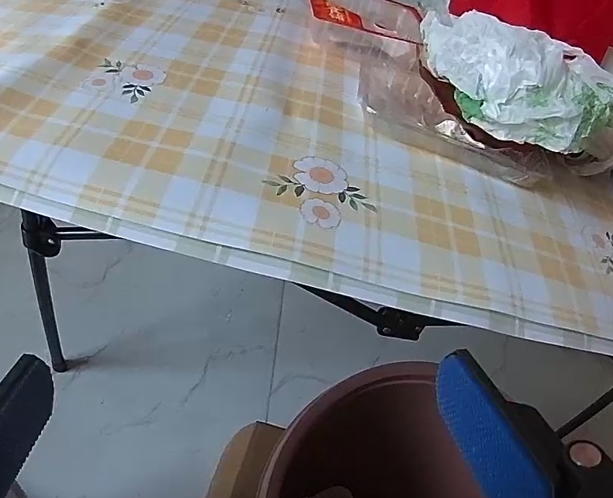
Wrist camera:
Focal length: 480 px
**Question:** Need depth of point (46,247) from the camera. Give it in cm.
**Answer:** About 44.7cm

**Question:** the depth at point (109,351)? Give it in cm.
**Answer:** About 71.0cm

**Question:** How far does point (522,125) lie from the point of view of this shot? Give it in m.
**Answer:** About 0.314m

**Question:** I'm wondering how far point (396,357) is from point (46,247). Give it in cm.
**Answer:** About 63.4cm

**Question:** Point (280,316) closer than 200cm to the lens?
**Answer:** Yes

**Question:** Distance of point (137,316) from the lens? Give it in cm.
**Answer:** About 76.7cm

